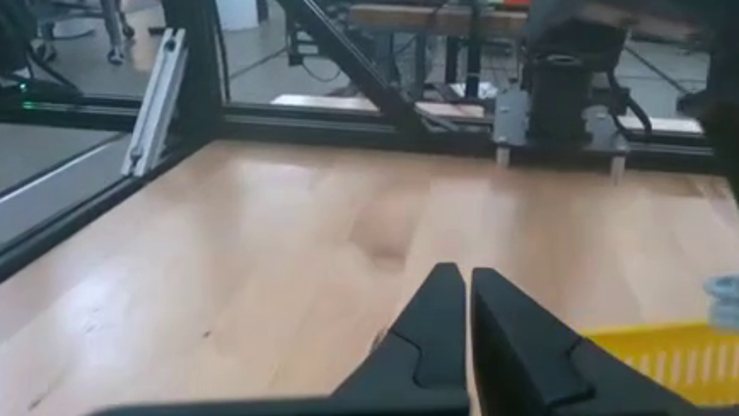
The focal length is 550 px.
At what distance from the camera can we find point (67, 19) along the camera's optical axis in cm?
428.2

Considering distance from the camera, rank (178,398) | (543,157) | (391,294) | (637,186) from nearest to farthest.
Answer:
(178,398) < (391,294) < (637,186) < (543,157)

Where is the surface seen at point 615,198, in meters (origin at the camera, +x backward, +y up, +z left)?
(-0.441, 0.008, -0.205)

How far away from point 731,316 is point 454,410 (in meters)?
0.157

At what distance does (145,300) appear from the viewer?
32.8cm

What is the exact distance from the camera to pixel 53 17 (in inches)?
166.85

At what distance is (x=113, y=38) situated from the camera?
4.272 meters

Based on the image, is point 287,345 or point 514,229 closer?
point 287,345

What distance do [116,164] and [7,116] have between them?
18.4cm

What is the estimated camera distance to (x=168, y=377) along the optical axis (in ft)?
0.887

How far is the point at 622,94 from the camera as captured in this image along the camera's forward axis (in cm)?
52.5

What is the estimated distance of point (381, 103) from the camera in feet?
1.758

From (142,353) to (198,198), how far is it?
18.8cm

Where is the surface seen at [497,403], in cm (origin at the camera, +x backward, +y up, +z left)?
(-8.3, -3.0, -2.0)

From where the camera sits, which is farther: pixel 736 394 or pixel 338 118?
pixel 338 118

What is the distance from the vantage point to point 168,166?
0.516 meters

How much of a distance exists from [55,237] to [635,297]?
381 mm

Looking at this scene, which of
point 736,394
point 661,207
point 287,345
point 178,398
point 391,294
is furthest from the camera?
point 661,207

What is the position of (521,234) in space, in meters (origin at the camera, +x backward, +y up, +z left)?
(-0.390, -0.019, -0.110)

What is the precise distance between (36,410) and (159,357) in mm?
52

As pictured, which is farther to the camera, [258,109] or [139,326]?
[258,109]

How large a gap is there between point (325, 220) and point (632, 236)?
0.737 ft

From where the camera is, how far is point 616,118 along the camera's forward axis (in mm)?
528
